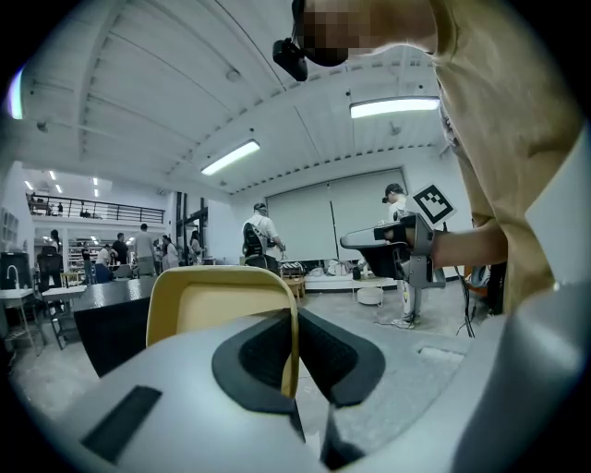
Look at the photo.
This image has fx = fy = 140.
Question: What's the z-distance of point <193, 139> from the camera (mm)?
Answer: 1599mm from the camera.

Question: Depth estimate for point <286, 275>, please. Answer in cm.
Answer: Somewhere near 302.2cm.

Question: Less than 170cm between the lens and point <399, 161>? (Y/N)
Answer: N.

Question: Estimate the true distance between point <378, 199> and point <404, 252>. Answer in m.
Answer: Around 3.244m.

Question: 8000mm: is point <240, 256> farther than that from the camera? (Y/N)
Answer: N.

